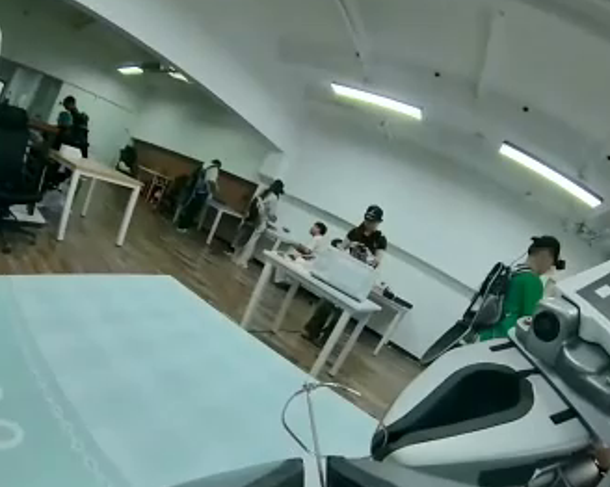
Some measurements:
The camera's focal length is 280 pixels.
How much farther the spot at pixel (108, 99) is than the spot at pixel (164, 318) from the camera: 4.08 m.
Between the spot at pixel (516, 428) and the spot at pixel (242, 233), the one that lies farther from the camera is the spot at pixel (242, 233).
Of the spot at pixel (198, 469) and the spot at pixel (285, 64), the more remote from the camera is the spot at pixel (285, 64).
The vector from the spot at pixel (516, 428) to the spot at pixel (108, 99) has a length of 6.49 m.
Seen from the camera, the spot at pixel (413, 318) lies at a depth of 3.87 m.
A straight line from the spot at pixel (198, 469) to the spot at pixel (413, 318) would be 4.11 m long.
